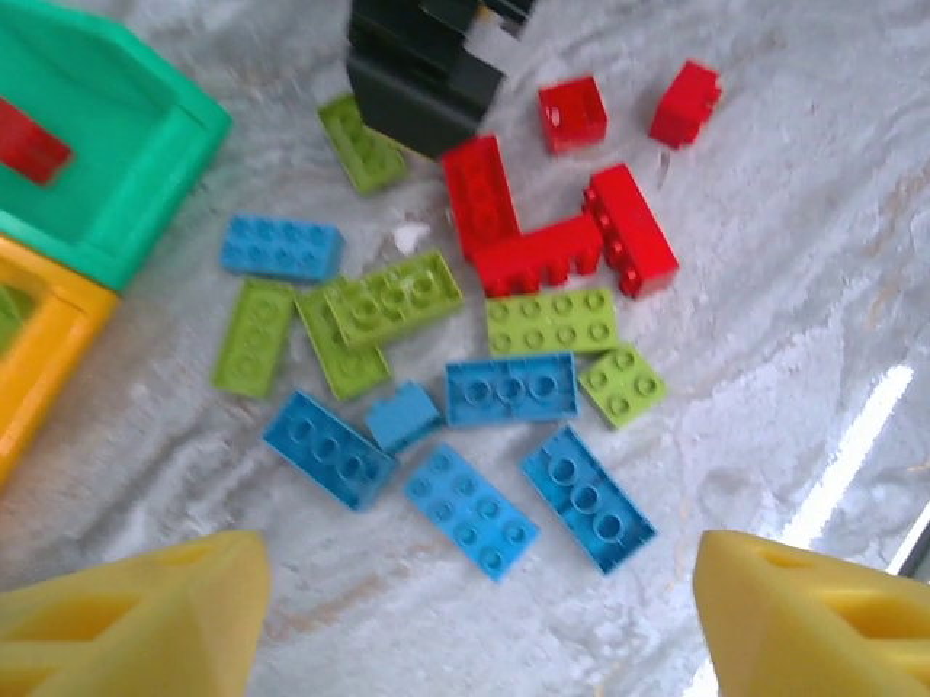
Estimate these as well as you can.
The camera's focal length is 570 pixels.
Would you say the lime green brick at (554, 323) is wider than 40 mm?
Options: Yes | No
No
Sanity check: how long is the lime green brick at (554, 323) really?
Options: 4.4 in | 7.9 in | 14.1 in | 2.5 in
2.5 in
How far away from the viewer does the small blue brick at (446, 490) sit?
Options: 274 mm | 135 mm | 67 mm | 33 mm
274 mm
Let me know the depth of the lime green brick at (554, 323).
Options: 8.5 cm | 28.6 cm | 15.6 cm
28.6 cm
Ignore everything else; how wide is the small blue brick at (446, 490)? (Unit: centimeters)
3.1 cm
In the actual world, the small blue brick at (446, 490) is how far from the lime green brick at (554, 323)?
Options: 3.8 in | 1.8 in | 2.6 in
3.8 in
